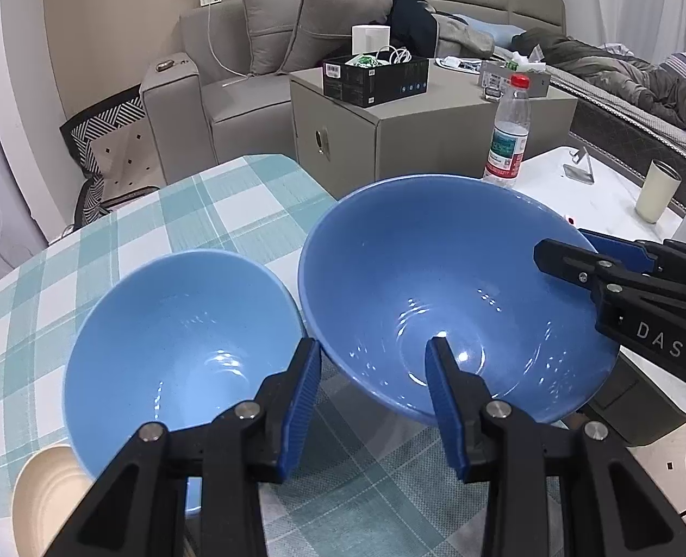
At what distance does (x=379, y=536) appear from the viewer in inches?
6.79

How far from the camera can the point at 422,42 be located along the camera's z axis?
3.393 feet

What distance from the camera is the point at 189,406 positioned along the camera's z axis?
8.32 inches

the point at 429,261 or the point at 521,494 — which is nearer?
the point at 521,494

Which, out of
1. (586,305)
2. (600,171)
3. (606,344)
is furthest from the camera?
(600,171)

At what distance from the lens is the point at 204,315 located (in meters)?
0.23

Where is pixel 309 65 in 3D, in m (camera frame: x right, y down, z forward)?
(-0.154, -0.854, 1.147)

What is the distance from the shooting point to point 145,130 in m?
1.38

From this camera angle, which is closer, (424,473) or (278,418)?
(278,418)

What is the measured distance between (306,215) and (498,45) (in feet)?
5.45

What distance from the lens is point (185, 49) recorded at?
44.18 inches

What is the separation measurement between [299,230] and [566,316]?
0.954 ft

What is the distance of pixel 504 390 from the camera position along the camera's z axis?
0.17 meters

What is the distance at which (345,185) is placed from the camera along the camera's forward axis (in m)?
0.70

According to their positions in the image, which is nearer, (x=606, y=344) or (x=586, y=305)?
(x=606, y=344)

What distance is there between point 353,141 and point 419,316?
476 millimetres

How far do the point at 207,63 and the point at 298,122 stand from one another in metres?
0.86

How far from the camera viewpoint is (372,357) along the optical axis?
176 millimetres

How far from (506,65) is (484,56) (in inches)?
28.05

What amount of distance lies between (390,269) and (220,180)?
0.36 m

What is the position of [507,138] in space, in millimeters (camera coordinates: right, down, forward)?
(280, -241, 487)

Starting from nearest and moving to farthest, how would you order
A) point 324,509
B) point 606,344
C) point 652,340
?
point 652,340
point 606,344
point 324,509

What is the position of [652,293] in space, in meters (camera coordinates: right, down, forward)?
(0.118, 0.008, 0.087)
